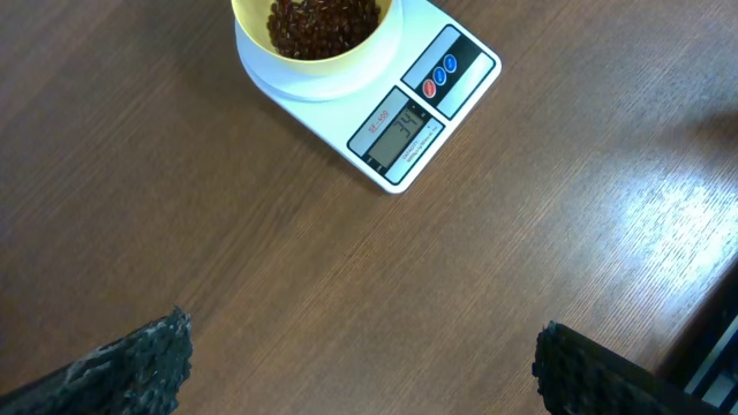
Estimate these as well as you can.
> Is the scale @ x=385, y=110 on the gripper's right or left side?
right
> the bowl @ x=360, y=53 less than 0.15 m from the end effector fingertips
Return a boolean.
false
> How far to go forward till I'm level with the scale?
approx. 0.251 m
> vertical gripper-frame offset to the scale?
0.007 m up
